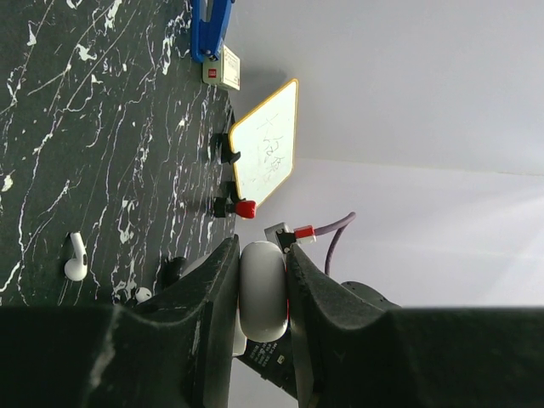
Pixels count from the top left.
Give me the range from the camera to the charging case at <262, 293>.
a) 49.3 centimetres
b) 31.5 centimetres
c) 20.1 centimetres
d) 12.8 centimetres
d

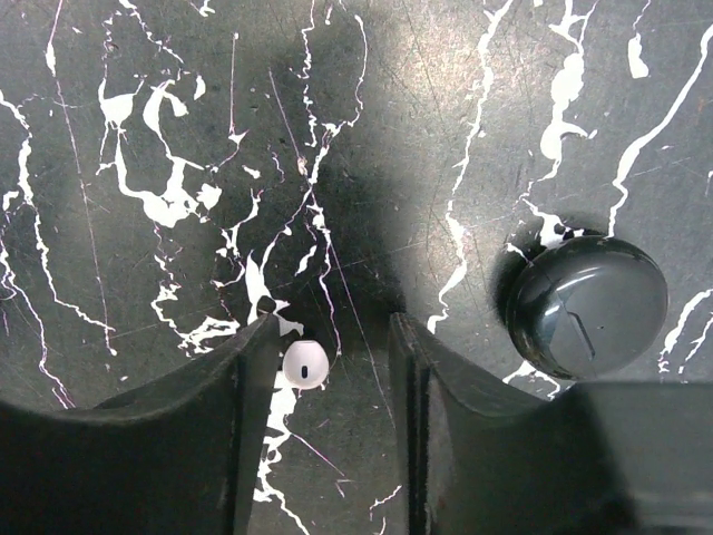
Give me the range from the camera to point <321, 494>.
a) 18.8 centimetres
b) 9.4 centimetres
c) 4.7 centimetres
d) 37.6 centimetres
a

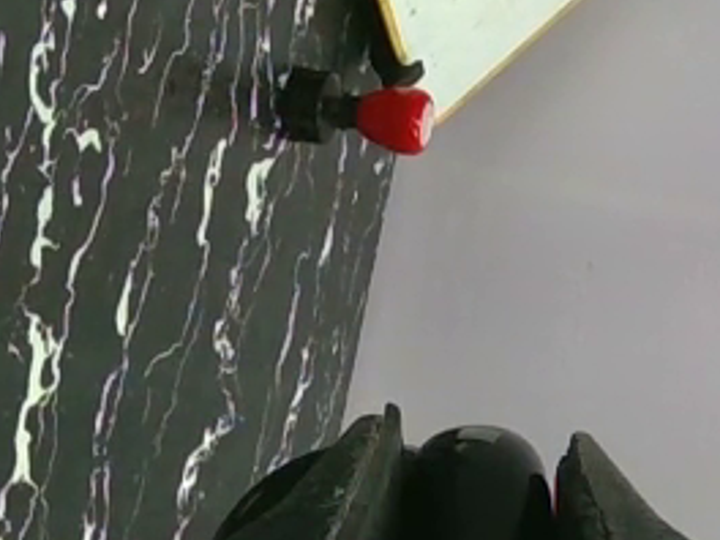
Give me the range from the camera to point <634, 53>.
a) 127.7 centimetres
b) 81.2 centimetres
b

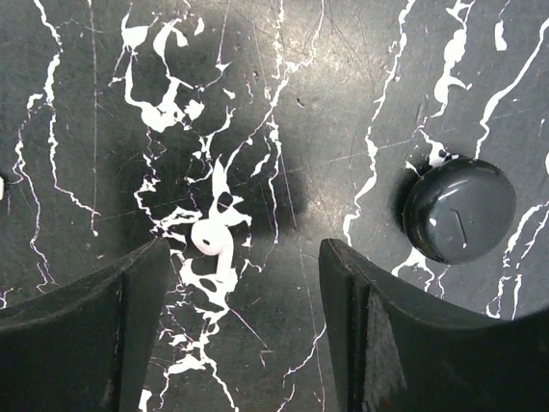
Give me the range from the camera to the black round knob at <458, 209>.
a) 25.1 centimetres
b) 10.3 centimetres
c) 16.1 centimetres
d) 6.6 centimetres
c

